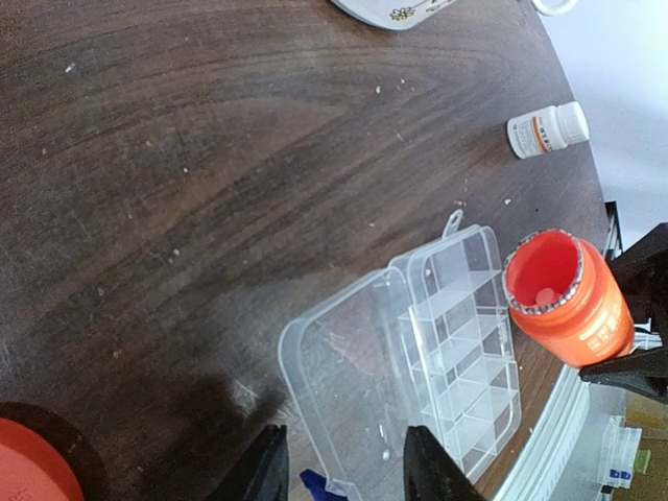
If the cap at (571,119) were pushed directly away from the lid at (407,349), would it move to the right or left in the image?
Right.
From the camera's view, to catch the lid at (407,349) before it topples sideways into the orange bottle at (565,296), put the support on its left or right side?
Right.
Does the orange bottle at (565,296) fail to be farther from the lens than the cap at (571,119)?
Yes.
Pulled directly away from the camera, would the cap at (571,119) lead the way ahead of the orange bottle at (565,296)?
Yes.
